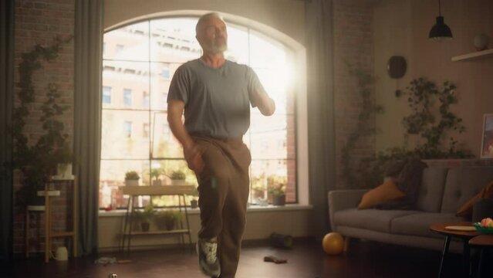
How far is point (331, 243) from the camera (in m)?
6.094
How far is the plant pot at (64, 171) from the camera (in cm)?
628.1
